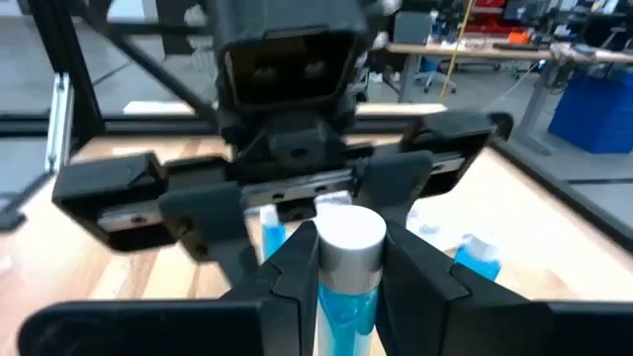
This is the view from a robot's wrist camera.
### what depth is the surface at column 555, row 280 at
339 mm

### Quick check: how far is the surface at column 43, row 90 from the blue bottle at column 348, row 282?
3910 mm

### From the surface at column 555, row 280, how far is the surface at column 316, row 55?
376 mm

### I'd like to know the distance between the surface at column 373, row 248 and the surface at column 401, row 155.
61 mm

